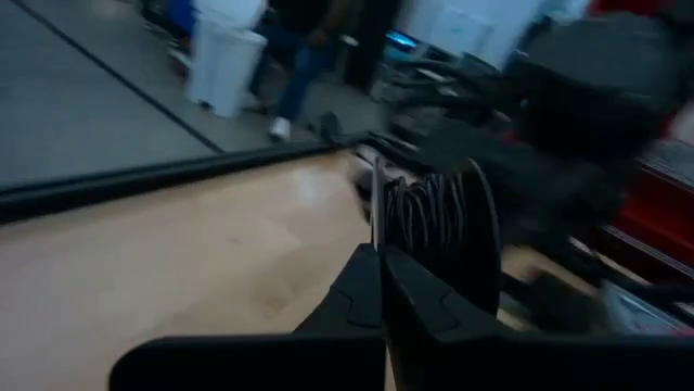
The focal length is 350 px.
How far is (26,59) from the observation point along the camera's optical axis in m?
2.173

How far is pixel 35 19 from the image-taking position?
2782 millimetres

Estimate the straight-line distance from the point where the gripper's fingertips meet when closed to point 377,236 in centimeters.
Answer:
1.3

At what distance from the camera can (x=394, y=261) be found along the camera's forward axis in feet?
0.294

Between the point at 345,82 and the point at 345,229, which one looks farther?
the point at 345,82

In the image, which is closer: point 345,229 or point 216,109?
point 345,229

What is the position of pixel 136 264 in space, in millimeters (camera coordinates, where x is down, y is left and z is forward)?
(49, 158, 258)

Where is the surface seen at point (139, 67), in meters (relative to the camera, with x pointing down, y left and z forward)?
(-1.036, 1.668, 2.763)

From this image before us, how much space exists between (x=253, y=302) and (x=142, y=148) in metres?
1.911

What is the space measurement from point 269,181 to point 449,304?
1.264 ft

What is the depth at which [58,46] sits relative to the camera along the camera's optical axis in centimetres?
250.7

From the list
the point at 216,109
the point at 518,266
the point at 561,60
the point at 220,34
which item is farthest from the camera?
the point at 216,109

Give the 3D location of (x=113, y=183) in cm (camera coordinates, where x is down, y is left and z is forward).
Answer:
(-1.3, 20.2, 29.8)

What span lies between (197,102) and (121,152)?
3.383ft

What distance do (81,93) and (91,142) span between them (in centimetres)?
60.6

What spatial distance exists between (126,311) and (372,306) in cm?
22.3

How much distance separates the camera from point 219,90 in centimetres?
257.7

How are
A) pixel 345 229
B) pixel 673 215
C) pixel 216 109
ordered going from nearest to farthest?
1. pixel 345 229
2. pixel 673 215
3. pixel 216 109

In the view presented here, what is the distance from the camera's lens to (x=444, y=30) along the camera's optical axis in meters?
4.465

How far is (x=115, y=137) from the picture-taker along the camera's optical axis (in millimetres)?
1826

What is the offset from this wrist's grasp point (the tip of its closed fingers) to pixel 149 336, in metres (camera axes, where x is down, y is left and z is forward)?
(0.066, 0.135, 0.107)

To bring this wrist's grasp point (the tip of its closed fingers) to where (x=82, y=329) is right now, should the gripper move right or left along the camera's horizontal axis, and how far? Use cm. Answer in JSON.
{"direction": "left", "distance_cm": 16.7}

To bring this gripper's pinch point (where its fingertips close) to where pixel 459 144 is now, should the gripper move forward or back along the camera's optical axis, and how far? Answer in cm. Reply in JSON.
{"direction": "forward", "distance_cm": 8.4}

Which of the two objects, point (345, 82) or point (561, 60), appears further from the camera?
point (345, 82)

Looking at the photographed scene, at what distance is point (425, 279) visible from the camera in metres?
0.078

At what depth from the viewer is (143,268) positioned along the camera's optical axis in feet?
0.842

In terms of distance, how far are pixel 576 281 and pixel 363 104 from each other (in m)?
3.768
